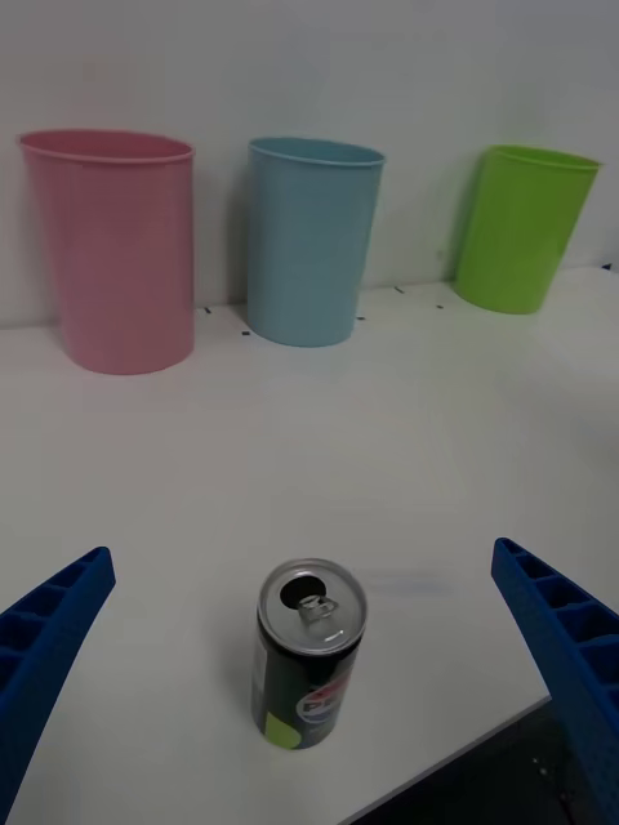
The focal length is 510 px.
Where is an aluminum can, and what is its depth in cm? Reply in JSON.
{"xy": [310, 651], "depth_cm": 22.2}
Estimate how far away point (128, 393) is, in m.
0.543
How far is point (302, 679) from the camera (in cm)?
23.2
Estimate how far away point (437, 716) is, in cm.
29.9
